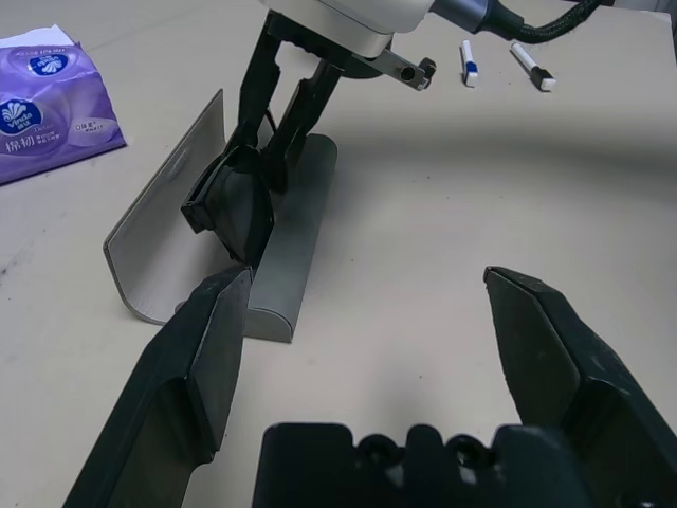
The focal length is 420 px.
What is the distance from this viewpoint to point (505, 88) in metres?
0.403

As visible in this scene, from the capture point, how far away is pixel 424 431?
0.206 feet

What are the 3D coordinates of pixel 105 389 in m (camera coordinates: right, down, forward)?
(-0.104, 0.060, 0.183)

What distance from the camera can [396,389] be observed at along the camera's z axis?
0.610 ft

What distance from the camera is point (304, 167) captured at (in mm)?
265

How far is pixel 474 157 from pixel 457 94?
106mm

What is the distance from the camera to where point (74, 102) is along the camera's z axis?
28.2 centimetres

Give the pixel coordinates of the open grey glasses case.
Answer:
(287, 227)

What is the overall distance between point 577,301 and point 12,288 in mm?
304

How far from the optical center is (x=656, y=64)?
17.61 inches

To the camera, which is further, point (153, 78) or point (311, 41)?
point (153, 78)

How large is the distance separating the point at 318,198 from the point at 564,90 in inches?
11.93

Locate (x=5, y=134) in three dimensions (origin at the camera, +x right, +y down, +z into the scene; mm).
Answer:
(-215, -78, 266)

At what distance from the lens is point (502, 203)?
0.279 meters

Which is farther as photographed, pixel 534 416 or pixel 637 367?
pixel 637 367

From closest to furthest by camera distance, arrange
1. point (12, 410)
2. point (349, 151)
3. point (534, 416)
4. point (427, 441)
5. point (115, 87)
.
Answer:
1. point (427, 441)
2. point (534, 416)
3. point (12, 410)
4. point (349, 151)
5. point (115, 87)

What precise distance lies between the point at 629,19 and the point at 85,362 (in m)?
0.722

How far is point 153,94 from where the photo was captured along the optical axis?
38.3 cm
